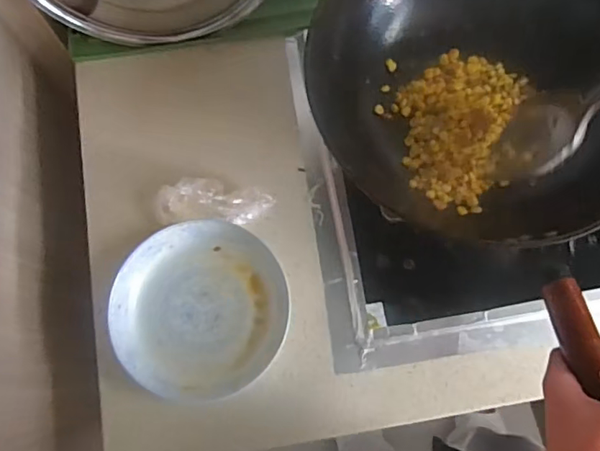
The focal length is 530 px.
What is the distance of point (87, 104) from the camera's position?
69.1 centimetres

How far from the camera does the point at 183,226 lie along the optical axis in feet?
2.01

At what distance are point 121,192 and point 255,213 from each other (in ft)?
0.59

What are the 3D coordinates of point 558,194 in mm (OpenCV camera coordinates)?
(274, -32, 562)

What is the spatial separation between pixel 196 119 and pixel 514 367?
494 mm

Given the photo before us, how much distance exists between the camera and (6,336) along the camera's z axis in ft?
1.83

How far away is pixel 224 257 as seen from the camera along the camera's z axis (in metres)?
0.62

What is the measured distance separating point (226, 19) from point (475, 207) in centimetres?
40.6

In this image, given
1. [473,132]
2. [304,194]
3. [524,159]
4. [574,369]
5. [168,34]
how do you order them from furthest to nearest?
[168,34]
[304,194]
[473,132]
[524,159]
[574,369]

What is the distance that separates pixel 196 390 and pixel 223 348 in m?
0.05

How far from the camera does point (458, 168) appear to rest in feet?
1.82

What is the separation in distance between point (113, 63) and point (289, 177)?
280mm

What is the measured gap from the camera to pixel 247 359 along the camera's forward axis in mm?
589

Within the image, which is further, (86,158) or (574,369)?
(86,158)

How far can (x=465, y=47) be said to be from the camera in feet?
2.00

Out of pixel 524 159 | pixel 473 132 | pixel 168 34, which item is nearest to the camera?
pixel 524 159

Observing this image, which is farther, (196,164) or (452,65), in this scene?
(196,164)

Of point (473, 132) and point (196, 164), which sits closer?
point (473, 132)

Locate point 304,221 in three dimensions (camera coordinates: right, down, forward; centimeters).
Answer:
(0.6, -0.5, 63.6)

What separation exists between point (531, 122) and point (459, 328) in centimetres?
23.4

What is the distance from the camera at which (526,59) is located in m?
0.59

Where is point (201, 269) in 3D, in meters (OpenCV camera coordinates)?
(-0.114, 0.050, 0.615)

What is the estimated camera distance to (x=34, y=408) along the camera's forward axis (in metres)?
0.60
